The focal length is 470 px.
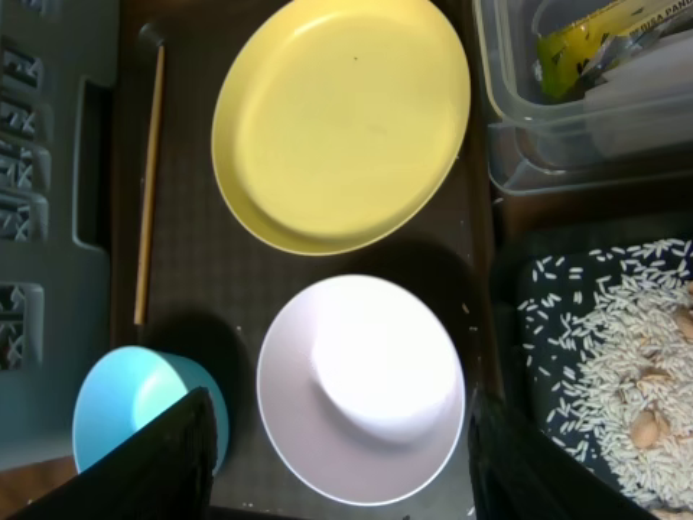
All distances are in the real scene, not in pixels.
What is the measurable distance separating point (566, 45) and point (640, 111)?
0.200 feet

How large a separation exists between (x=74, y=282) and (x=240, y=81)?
209 millimetres

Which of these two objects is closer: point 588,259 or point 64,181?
point 588,259

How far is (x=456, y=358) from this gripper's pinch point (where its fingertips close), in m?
0.164

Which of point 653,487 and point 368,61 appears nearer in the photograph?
point 653,487

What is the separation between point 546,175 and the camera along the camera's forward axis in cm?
26.2

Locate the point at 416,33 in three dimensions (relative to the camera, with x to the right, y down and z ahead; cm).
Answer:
(4.4, -14.4, 29.8)

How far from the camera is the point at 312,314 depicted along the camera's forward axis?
0.285 m

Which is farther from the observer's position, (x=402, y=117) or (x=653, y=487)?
(x=402, y=117)

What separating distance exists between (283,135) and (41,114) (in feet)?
0.668

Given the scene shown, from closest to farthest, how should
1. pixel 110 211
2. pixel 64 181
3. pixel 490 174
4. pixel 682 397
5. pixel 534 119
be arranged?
pixel 534 119
pixel 682 397
pixel 490 174
pixel 64 181
pixel 110 211

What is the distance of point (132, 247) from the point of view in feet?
1.284

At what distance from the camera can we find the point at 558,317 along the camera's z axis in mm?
254

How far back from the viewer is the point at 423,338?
27.6 centimetres

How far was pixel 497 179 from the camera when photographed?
0.895 ft

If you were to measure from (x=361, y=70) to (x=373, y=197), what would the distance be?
0.089 metres

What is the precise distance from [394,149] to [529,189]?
86mm

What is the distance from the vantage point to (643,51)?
227mm

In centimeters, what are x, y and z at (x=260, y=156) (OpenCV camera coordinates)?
(-6.3, -7.6, 34.3)

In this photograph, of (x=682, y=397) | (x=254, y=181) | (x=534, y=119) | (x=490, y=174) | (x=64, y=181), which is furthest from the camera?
(x=64, y=181)

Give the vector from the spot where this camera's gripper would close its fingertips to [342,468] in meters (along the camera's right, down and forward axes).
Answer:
(0.000, 0.085, 0.174)

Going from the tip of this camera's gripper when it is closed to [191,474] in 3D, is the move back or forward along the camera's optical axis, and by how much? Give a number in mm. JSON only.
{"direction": "back", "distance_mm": 22}

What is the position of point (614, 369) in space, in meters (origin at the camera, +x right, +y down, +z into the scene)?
(0.136, 0.055, 0.240)

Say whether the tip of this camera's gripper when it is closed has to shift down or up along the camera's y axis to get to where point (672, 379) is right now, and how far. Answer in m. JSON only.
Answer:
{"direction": "down", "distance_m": 0.023}

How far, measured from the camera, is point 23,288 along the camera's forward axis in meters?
0.343

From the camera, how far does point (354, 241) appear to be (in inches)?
11.75

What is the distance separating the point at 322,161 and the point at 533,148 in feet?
0.442
